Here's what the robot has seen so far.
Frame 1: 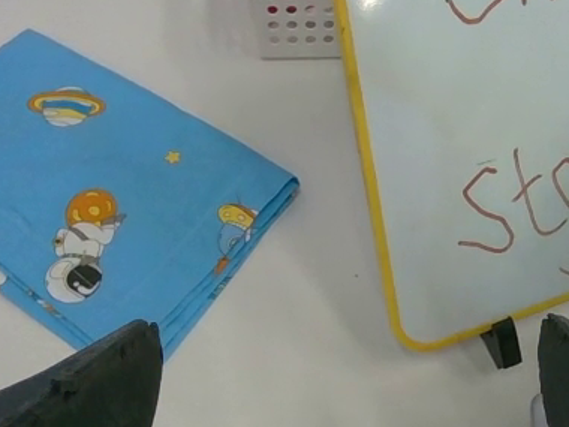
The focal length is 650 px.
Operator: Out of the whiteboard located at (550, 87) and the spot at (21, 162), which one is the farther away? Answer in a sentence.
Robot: Comparing the whiteboard located at (550, 87) with the spot at (21, 162), the object at greater depth is the spot at (21, 162).
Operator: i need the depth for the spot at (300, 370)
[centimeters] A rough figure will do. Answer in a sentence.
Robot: The distance from the camera to the spot at (300, 370) is 41 cm.
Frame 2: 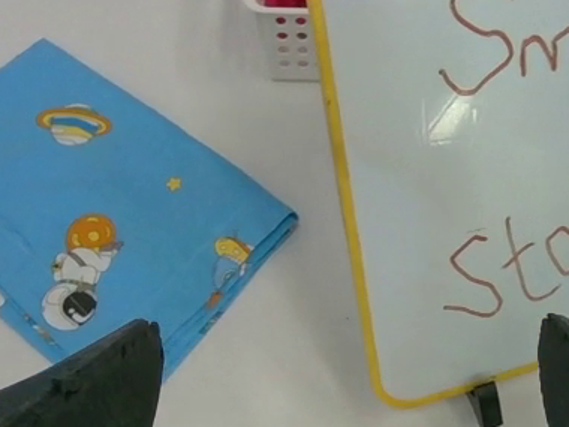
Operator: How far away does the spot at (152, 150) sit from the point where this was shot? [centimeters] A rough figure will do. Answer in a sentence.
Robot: The spot at (152, 150) has a depth from the camera of 51 cm.
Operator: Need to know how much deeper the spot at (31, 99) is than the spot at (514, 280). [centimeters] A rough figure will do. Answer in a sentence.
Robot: Along the depth axis, the spot at (31, 99) lies beyond the spot at (514, 280) by 19 cm.
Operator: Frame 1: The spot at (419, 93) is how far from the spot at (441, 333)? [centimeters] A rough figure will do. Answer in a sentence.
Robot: The Euclidean distance from the spot at (441, 333) to the spot at (419, 93) measures 14 cm.
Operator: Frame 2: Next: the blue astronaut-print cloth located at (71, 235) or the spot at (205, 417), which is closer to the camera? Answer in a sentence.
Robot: When the blue astronaut-print cloth located at (71, 235) and the spot at (205, 417) are compared by distance to the camera, the closer is the spot at (205, 417).
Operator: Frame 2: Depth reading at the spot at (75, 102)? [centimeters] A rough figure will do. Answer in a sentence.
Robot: The spot at (75, 102) appears at a camera distance of 54 cm.
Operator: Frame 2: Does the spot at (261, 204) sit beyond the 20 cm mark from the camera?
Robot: Yep.
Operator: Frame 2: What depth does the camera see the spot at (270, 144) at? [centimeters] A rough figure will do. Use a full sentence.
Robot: The distance between the camera and the spot at (270, 144) comes out to 52 cm.
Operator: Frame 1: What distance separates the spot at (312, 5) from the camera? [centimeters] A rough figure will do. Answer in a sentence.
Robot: The spot at (312, 5) appears at a camera distance of 52 cm.
